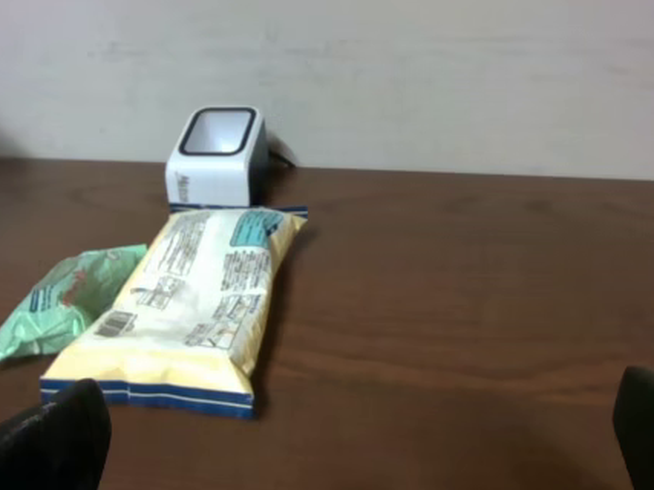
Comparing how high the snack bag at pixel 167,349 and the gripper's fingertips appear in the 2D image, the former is higher.
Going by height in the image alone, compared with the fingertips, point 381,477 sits lower.
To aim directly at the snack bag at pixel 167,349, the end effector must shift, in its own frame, down.
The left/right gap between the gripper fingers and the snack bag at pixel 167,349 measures 11.1 centimetres left.
